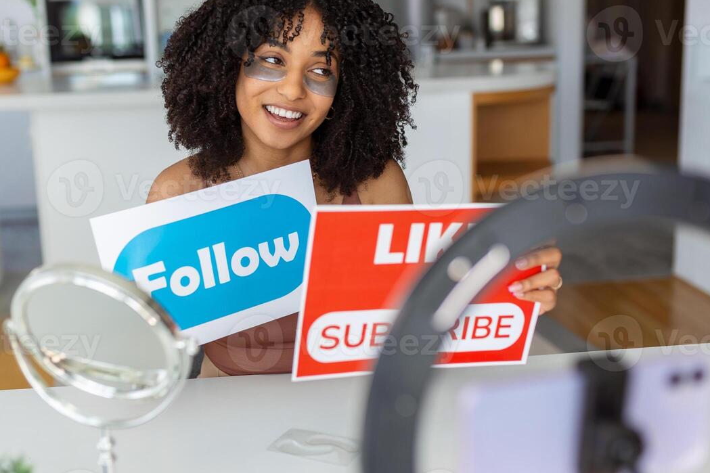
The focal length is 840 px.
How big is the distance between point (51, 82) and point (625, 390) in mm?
3437

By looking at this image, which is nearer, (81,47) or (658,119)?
(81,47)

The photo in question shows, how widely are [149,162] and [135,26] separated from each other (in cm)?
234

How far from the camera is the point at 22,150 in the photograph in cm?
497

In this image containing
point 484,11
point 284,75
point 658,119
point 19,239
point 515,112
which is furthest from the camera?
point 658,119

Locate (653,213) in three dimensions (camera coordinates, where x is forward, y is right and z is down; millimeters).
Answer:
(364, 126, -10)

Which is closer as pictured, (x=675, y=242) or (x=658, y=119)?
(x=675, y=242)

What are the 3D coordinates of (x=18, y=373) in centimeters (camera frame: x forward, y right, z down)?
(264, -108, 44)

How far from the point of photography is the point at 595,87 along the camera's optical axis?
271 inches

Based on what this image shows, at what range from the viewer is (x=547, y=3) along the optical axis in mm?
5404

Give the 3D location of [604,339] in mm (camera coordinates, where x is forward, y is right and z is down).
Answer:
(2960, 856, 353)

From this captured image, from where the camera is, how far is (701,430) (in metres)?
0.43

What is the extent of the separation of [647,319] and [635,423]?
299 cm

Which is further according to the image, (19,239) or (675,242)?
(19,239)

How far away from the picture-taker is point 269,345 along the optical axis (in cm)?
126

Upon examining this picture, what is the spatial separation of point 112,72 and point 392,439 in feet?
16.3

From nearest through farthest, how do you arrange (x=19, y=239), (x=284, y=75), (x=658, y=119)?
1. (x=284, y=75)
2. (x=19, y=239)
3. (x=658, y=119)

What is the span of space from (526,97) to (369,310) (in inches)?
98.0

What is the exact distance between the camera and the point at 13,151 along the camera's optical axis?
196 inches

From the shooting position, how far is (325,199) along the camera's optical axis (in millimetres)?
1485

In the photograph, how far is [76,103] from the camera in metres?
2.86

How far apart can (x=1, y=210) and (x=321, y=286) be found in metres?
4.73

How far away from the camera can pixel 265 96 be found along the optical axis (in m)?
1.35
